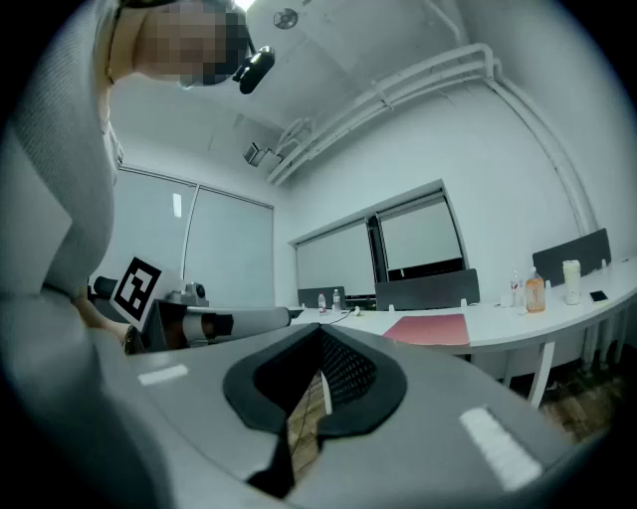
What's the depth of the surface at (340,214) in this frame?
Around 168.8 centimeters.
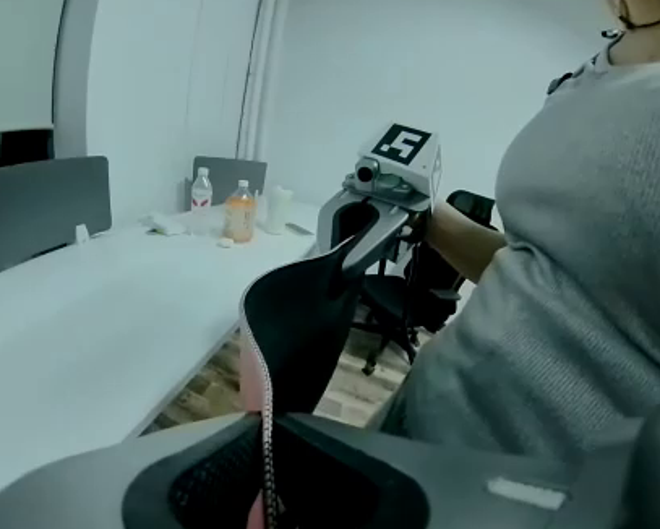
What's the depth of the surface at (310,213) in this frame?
Around 149.9 centimeters.
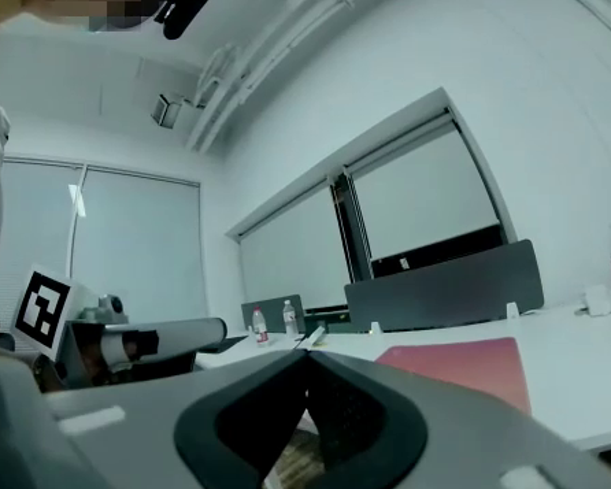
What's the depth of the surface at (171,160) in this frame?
Around 189.1 centimeters.
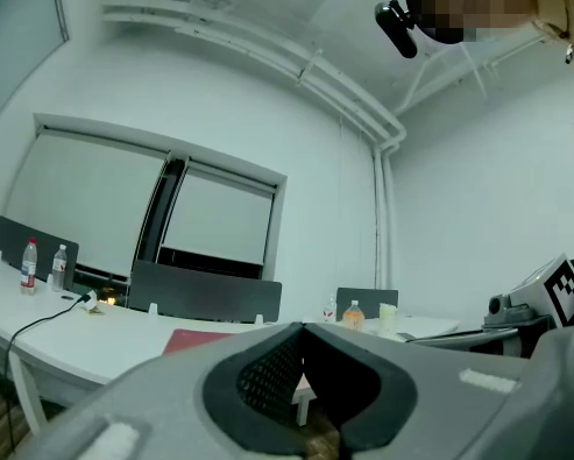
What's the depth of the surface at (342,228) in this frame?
Around 144.5 centimeters.
